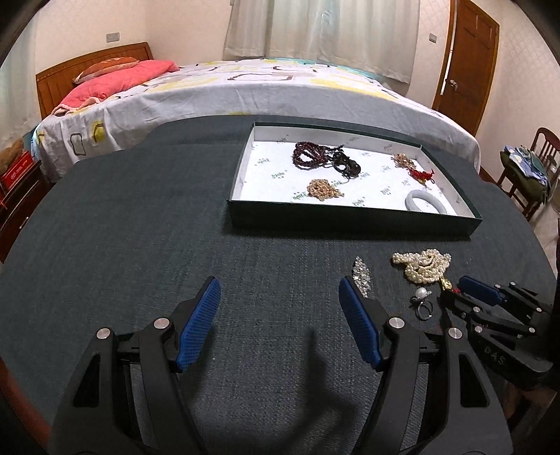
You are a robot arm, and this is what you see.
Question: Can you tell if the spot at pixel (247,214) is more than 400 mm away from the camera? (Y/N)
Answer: N.

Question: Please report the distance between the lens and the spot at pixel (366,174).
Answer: 298 mm.

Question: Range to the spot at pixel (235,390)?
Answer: 112 mm.

